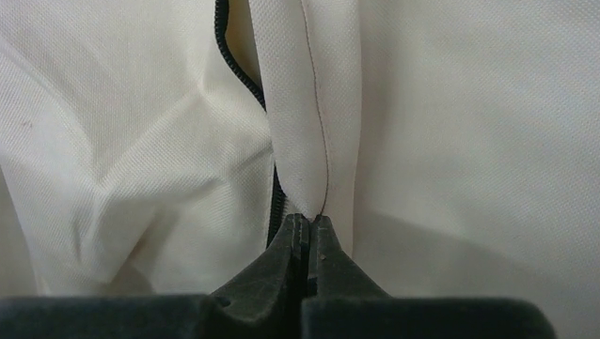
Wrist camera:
**Question:** Any idea how far the surface at (148, 79) is from the zipper teeth near (220, 29)?
**Answer:** 3.8cm

**Question:** what is distance of the zipper teeth near (220, 29) to the camera
**Answer:** 14.3cm

**Question:** Give the depth of the surface at (228, 176) relative to the camera.
**Answer:** 15.4cm

**Question:** How far away does the surface at (590, 174) sit from the point where this was shot?
**Answer:** 11.5cm

**Question:** Tell me the distance from the viewpoint to the surface at (498, 263).
**Answer:** 13.7cm

